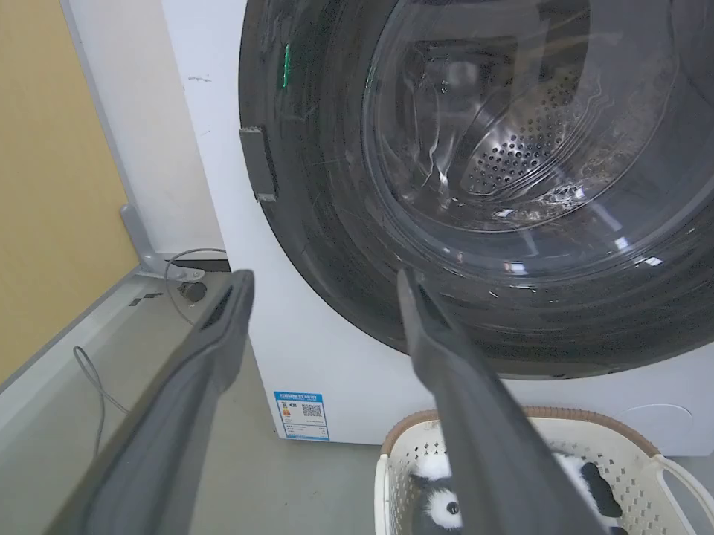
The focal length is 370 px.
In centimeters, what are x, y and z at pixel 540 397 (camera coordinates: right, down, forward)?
(22.0, 15.6, 45.3)

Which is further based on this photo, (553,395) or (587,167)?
(553,395)

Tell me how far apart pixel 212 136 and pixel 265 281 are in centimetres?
15.9

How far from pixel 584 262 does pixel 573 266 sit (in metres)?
0.011

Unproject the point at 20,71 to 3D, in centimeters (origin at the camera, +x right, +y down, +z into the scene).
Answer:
(-65.4, -38.2, 63.1)

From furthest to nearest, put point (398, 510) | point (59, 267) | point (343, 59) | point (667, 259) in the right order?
point (59, 267) → point (398, 510) → point (667, 259) → point (343, 59)

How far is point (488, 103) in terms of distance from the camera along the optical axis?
33.4cm

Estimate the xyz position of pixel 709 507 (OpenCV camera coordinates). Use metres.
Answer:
(0.309, 0.211, 0.320)

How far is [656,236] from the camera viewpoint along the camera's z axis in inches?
13.55

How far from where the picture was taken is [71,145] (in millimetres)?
760

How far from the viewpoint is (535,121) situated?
34.3 centimetres

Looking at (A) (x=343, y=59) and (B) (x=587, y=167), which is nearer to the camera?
(A) (x=343, y=59)

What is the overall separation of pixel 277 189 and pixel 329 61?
10.7 centimetres

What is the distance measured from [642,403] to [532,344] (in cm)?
20.0

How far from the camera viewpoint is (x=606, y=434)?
42.5cm

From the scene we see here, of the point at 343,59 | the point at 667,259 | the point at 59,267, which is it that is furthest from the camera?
the point at 59,267

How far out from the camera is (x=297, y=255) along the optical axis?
33.8 centimetres

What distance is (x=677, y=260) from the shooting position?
331 millimetres

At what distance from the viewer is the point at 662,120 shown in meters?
0.336

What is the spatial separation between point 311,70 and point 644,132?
0.313m

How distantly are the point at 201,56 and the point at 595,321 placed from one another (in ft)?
1.408

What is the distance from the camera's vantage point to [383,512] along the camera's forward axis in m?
0.338

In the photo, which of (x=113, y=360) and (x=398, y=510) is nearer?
(x=398, y=510)
